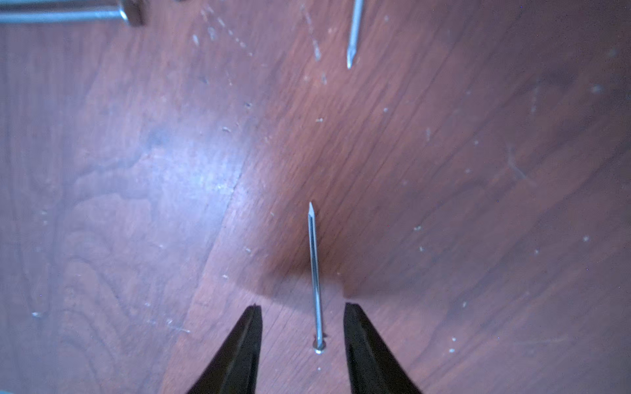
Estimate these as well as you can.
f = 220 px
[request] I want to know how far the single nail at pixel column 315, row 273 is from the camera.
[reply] 9.9 centimetres from the camera.
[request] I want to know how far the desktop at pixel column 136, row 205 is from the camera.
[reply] 9.0 centimetres from the camera.
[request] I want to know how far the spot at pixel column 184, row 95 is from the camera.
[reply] 7.5 centimetres from the camera.
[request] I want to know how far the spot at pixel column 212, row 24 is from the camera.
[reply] 6.7 centimetres from the camera.
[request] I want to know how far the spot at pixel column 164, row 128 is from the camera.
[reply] 7.9 centimetres from the camera.
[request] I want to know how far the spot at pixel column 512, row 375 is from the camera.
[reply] 12.4 centimetres from the camera.
